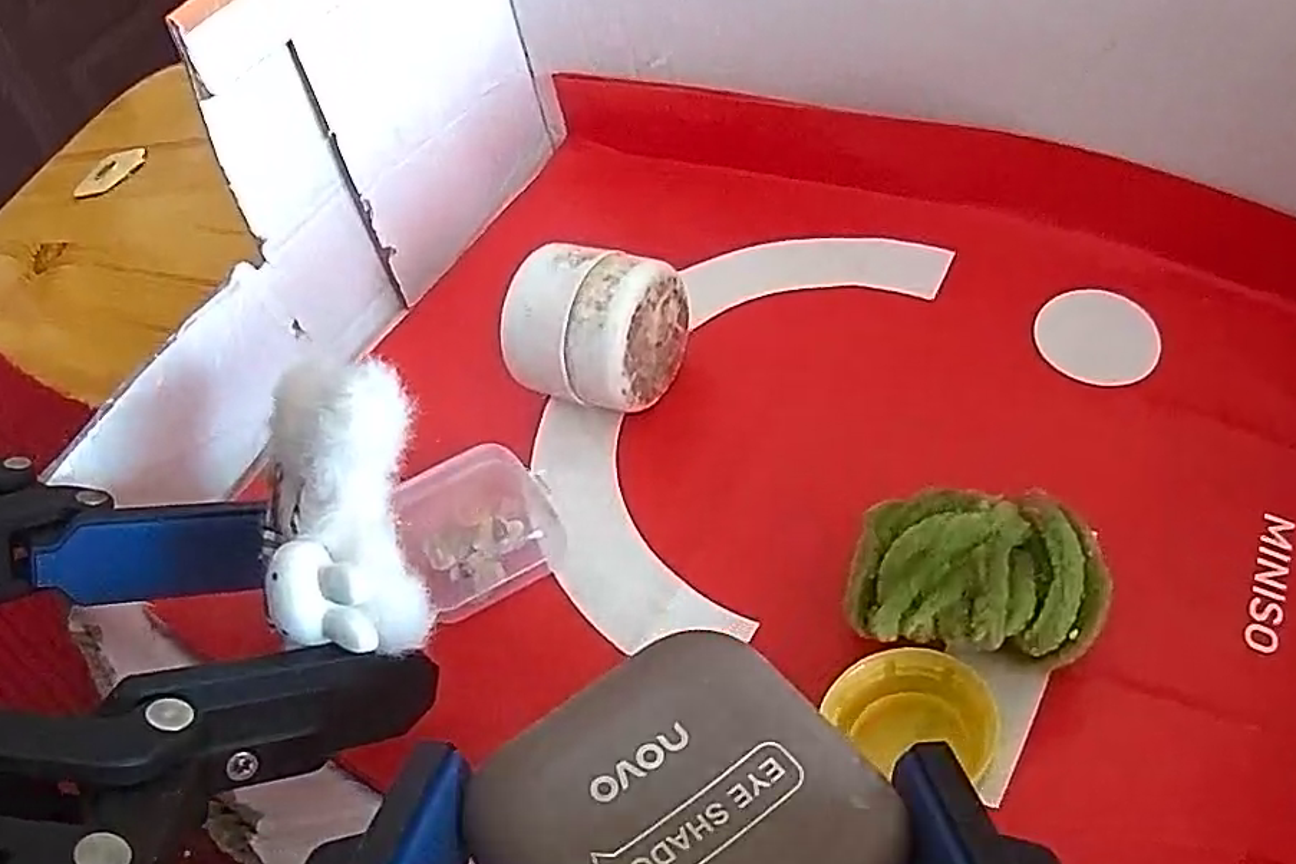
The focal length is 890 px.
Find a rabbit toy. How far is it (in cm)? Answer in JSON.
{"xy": [348, 495], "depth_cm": 12.8}
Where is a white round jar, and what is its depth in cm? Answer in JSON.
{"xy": [599, 323], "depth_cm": 18.2}
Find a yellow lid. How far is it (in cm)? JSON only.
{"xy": [914, 718], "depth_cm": 14.8}
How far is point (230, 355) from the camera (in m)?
0.202
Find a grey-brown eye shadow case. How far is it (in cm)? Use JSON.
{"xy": [692, 840], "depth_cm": 10.4}
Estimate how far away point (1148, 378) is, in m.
0.187
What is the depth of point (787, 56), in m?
0.214
